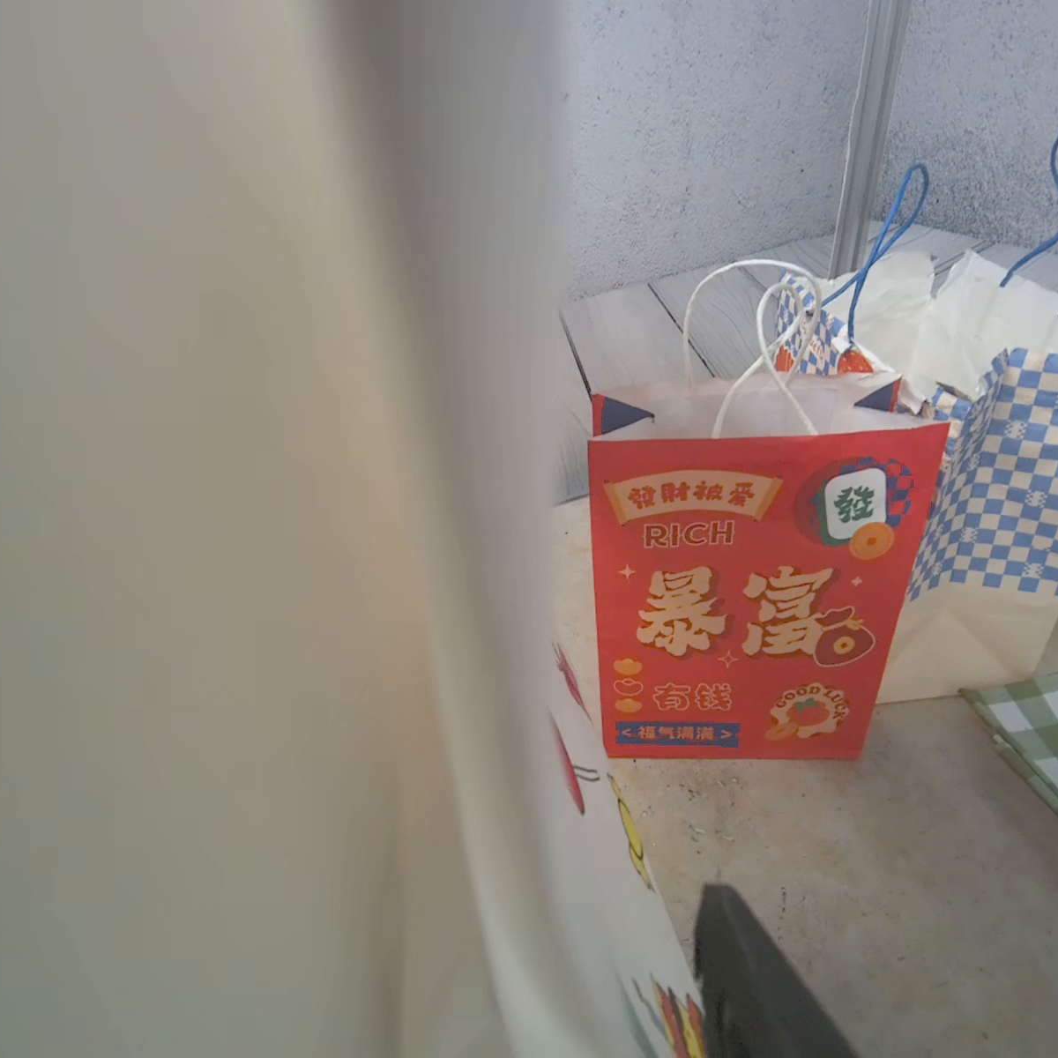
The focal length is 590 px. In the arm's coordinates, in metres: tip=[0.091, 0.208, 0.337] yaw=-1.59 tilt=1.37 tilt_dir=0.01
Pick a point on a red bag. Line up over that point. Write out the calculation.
Red bag: pixel (751, 538)
Going straight down, the gripper lands: below the image
Offset right in the image ≈ 0.107 m
Offset up in the image ≈ 0.262 m
Image right, in the arm's axes = (cos(yaw), sin(yaw)) = (cos(-1.59), sin(-1.59)) = (-0.019, -1.000)
Image up, in the arm's axes = (-sin(yaw), cos(yaw)) = (1.000, -0.019)
Move = offset right × image right + offset up × image up = 0.107 × (-0.019, -1.000) + 0.262 × (1.000, -0.019) = (0.260, -0.112) m
Target = tip + move = (0.091, 0.208) + (0.260, -0.112) = (0.351, 0.096) m
Length of the move = √(0.260² + (-0.112)²) = 0.283 m
Already lined up (within 0.02 m)? 0.283 ≥ 0.02, so no
